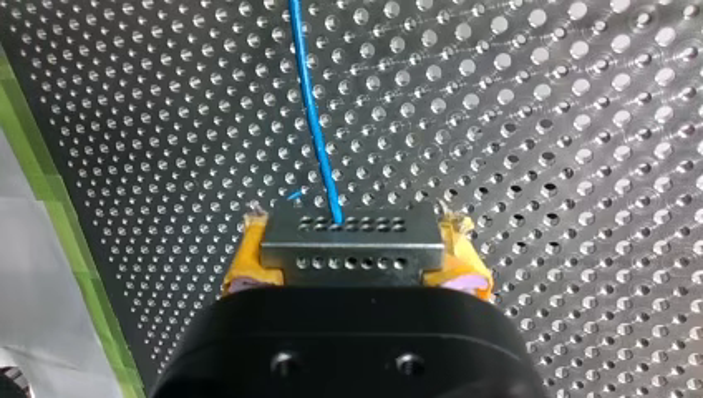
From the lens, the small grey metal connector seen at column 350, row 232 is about 114 mm away.
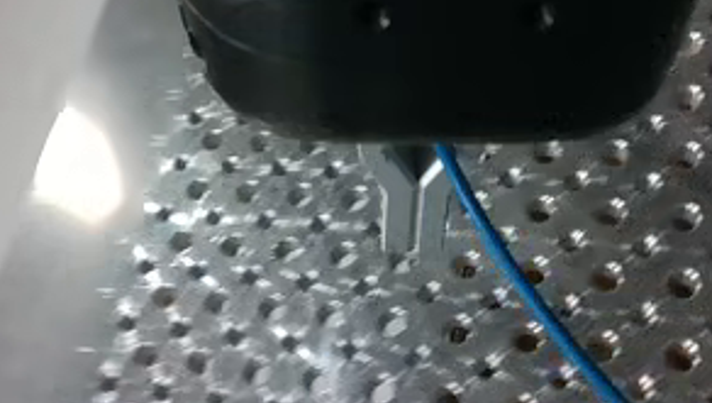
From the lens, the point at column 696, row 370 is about 199 mm away.
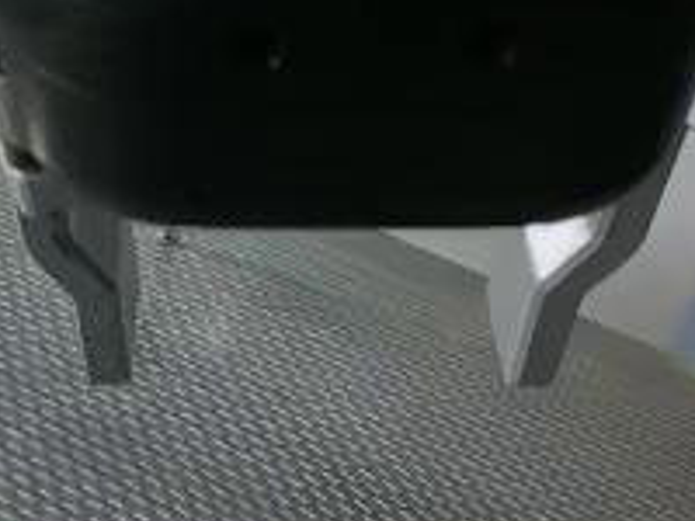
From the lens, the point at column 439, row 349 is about 903 mm away.
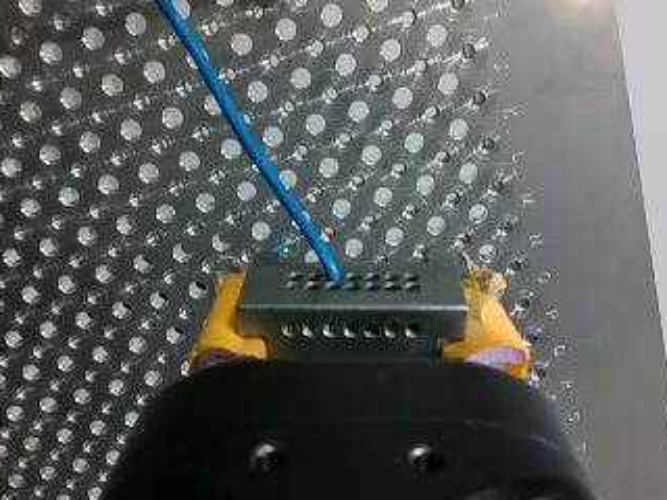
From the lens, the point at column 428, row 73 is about 268 mm away.
